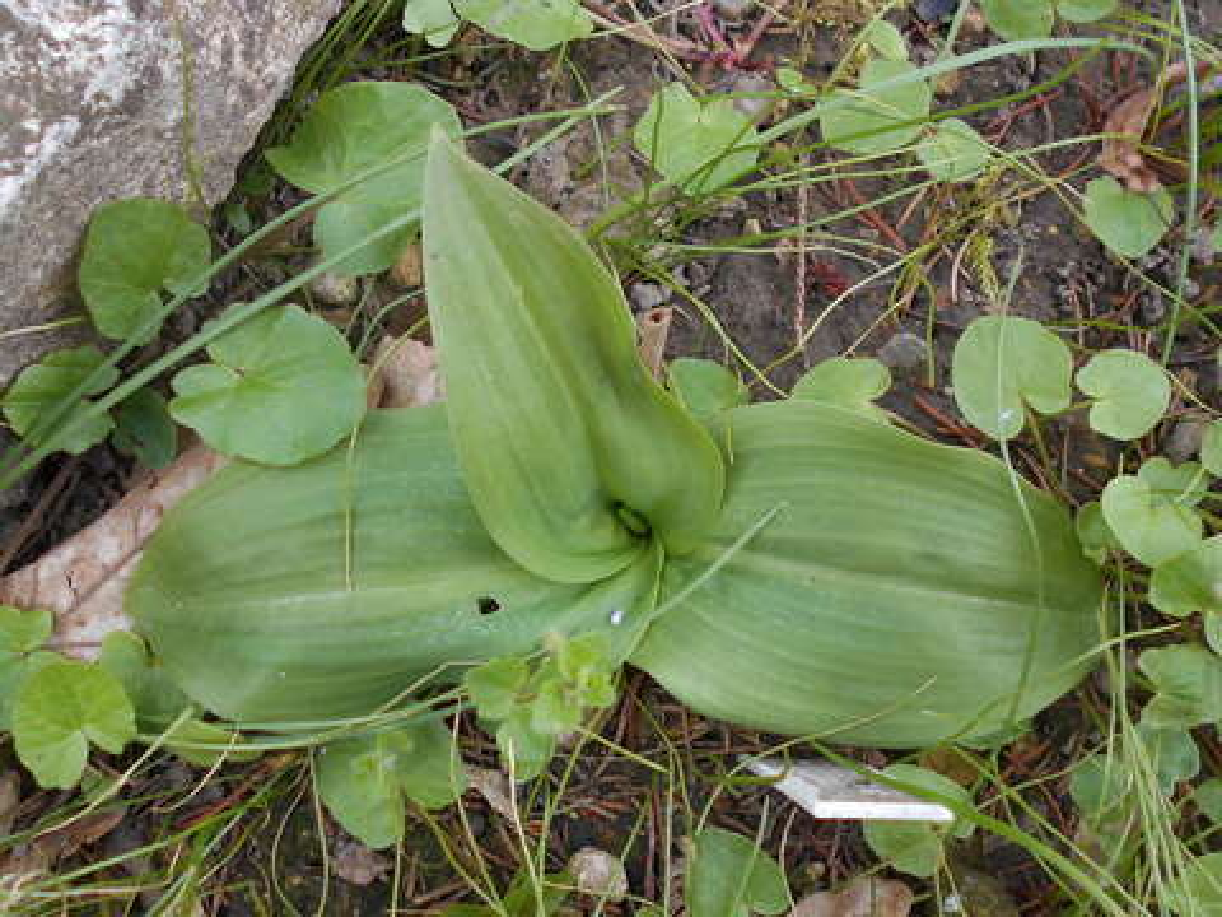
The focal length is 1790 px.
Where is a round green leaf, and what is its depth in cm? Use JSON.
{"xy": [273, 388], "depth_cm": 37.1}
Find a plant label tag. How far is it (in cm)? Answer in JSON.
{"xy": [846, 793], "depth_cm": 35.9}
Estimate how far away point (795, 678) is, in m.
0.36
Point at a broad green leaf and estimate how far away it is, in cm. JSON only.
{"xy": [344, 579], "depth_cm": 36.2}
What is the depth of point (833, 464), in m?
0.36
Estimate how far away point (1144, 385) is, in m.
0.38
